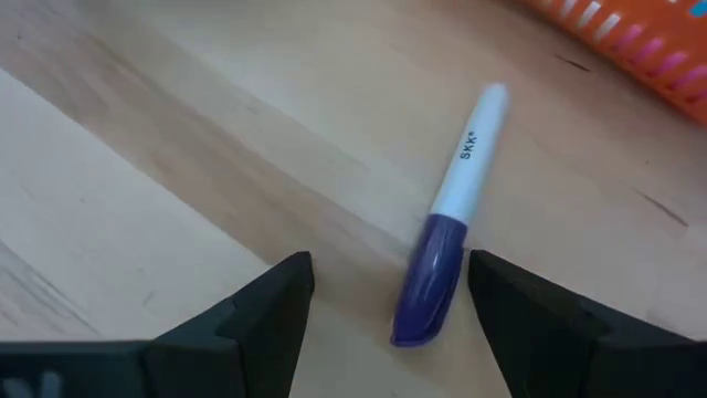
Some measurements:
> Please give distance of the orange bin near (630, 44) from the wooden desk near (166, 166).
About 15.0 cm apart.
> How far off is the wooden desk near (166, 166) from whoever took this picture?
It's about 11.1 cm away.
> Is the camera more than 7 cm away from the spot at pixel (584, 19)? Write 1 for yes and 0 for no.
1
